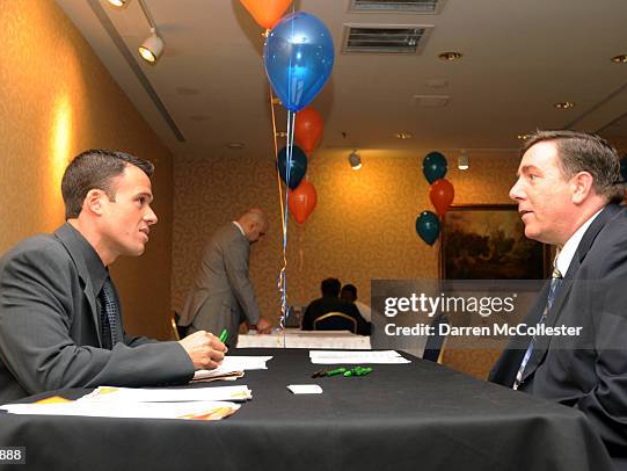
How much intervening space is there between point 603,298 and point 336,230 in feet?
27.5

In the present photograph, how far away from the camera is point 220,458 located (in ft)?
3.63

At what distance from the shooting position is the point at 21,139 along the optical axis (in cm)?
447

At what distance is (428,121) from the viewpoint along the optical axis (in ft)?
26.5

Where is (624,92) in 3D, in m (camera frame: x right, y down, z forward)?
(2.95, -1.36, 7.03)

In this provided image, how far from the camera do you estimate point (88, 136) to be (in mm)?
5832

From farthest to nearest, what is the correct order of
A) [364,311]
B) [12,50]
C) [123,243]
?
[364,311]
[12,50]
[123,243]

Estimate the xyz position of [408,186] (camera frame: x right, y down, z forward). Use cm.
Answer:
(131, -68, 1018)

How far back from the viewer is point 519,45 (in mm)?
5698

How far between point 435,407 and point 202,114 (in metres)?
6.85

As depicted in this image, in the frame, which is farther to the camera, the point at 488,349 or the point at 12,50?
the point at 488,349

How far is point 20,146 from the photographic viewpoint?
4453 millimetres

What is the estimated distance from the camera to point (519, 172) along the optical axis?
7.68ft

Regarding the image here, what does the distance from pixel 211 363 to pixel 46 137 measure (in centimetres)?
369

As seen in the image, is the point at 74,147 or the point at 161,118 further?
the point at 161,118

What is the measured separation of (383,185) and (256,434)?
9.21m

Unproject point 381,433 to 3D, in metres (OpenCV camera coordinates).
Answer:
(0.10, 0.30, 1.12)

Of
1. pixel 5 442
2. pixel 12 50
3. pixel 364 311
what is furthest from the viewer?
pixel 364 311

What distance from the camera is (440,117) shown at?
26.0 feet

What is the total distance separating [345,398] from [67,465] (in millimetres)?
511

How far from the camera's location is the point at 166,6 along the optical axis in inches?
197

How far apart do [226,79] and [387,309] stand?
467 centimetres

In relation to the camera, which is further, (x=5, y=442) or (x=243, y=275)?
(x=243, y=275)
